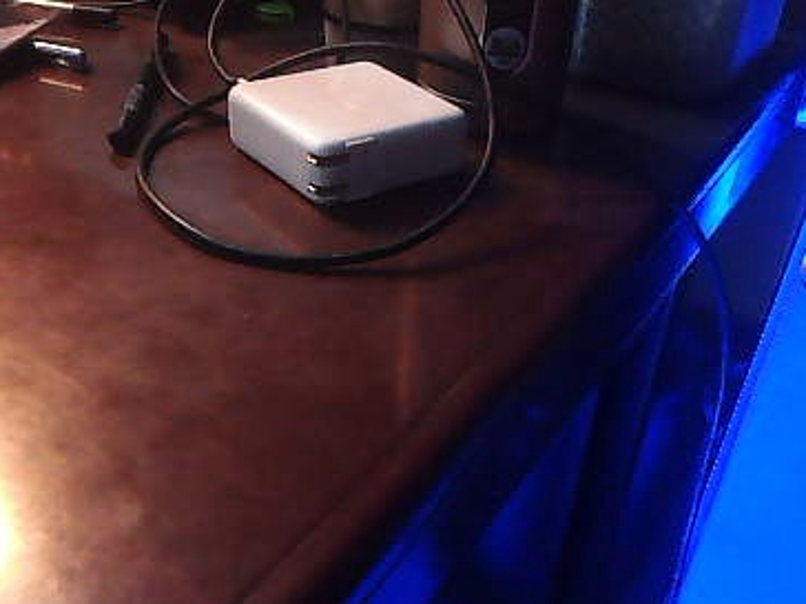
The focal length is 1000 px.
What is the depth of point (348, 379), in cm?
31.7
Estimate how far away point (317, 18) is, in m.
0.60
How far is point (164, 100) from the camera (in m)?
0.49
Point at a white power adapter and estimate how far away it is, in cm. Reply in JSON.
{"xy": [348, 131], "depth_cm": 40.6}
